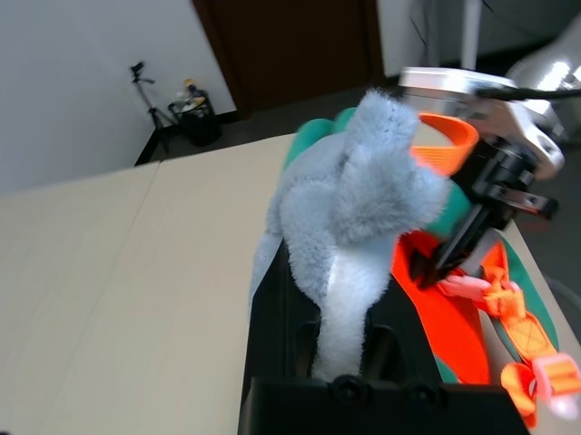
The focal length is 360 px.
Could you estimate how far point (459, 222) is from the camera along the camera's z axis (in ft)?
0.859

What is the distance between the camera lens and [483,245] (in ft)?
0.886

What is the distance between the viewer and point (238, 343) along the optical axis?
0.391 meters

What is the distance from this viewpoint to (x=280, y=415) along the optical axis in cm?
5.7

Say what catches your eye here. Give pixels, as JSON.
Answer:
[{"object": "tripod", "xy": [152, 111]}]

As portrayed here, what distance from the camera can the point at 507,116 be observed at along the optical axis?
0.229 m

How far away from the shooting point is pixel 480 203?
0.850ft

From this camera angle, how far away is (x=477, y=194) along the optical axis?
0.837 feet

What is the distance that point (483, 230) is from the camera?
264mm
